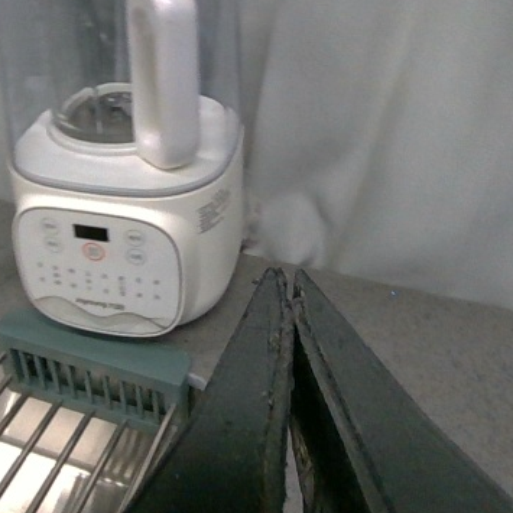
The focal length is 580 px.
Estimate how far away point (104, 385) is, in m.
0.54
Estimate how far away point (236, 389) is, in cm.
6.9
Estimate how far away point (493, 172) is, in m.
0.52
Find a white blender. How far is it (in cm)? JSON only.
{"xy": [152, 175], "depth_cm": 46.5}
